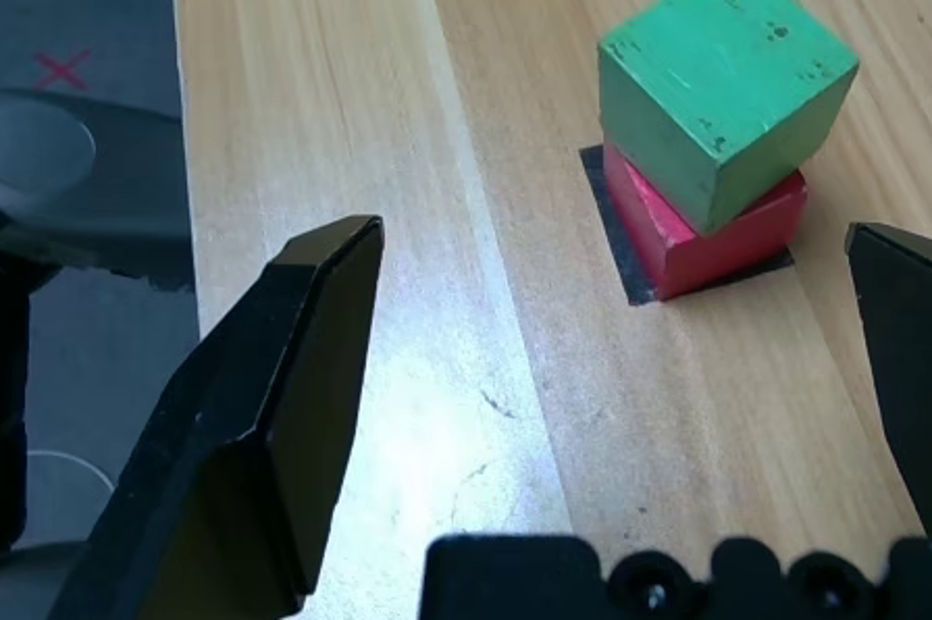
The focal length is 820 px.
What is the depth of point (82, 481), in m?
0.89
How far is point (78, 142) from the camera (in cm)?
41.0
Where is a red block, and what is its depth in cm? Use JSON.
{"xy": [679, 259], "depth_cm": 21.0}
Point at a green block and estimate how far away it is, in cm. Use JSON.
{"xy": [727, 84], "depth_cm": 17.3}
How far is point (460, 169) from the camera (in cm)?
25.8
